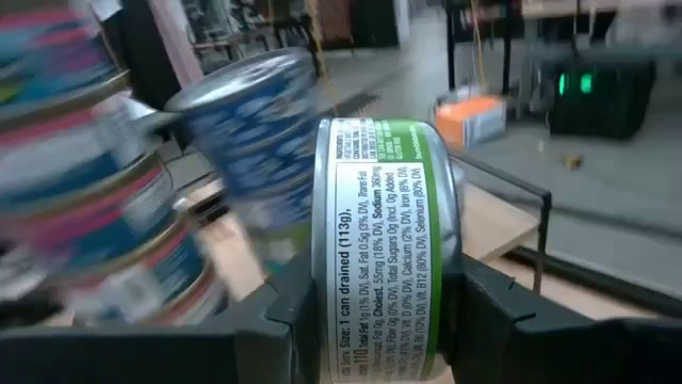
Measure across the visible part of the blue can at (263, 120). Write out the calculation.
True size: about 7.6 cm
Opposite edges: (198, 149), (313, 100)
Apparent size = sqrt((313 - 198)^2 + (149 - 100)^2) = 125 px
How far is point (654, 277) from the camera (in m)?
1.356
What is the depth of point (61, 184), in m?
0.159
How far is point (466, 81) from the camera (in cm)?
333.9
